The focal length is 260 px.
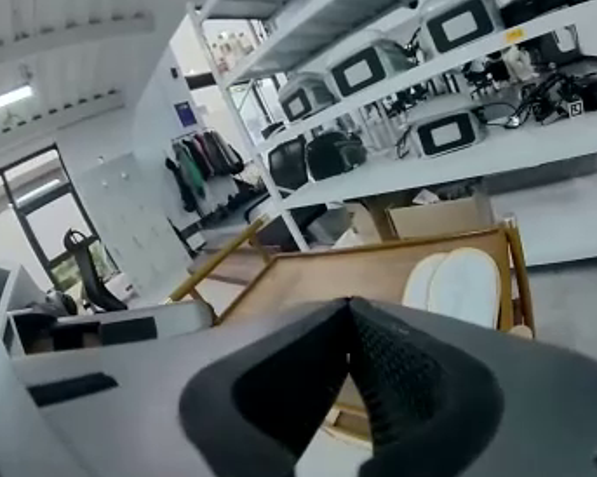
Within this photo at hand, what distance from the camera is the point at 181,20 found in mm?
2090

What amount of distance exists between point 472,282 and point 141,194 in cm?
409.5

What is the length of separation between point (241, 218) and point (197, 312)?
12.505ft

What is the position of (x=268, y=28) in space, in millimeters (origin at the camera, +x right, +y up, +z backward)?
(-277, 1464, -1515)

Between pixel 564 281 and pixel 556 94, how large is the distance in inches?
30.85

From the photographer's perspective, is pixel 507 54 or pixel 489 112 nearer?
pixel 489 112

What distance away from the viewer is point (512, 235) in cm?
36.4

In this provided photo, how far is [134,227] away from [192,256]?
3.054 ft

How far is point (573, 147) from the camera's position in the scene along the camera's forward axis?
0.52 meters

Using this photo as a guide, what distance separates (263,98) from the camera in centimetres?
568.0

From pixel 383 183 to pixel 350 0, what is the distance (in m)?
0.84

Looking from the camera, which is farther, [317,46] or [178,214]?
[178,214]

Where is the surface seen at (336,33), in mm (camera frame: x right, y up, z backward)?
(181, 1161, -1202)

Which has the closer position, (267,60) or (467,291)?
(467,291)

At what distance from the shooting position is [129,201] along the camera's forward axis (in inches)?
135.32

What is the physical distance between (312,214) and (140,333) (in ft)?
5.70

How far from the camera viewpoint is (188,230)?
4.26 metres

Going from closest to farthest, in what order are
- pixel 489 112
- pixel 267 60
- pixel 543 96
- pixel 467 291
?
1. pixel 467 291
2. pixel 543 96
3. pixel 489 112
4. pixel 267 60

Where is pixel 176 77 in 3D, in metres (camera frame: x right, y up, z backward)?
(-2.333, 2.743, -4.080)

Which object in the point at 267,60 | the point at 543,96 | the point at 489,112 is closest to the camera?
the point at 543,96

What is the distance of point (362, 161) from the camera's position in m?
1.49

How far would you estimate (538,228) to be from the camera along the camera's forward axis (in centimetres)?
88.7

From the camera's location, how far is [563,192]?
0.92 meters
